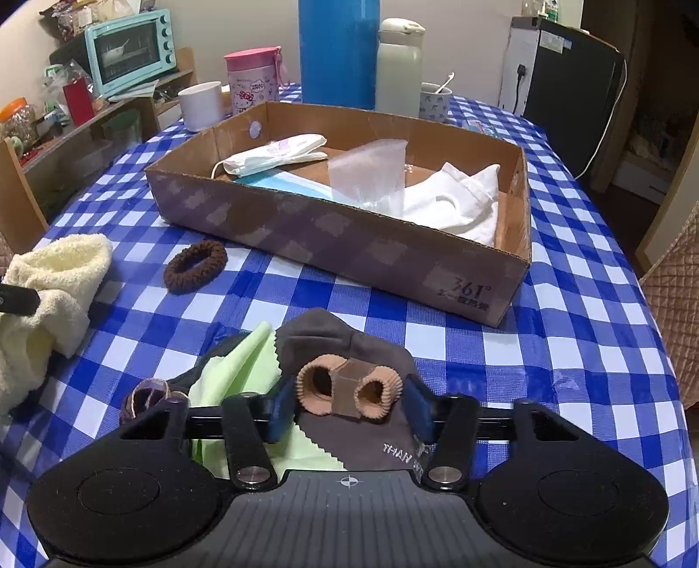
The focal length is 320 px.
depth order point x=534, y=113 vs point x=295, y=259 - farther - point x=534, y=113
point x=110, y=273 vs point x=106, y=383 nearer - point x=106, y=383
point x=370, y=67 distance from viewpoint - 40.4 centimetres
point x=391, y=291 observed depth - 23.9 centimetres
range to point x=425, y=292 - 22.4 centimetres
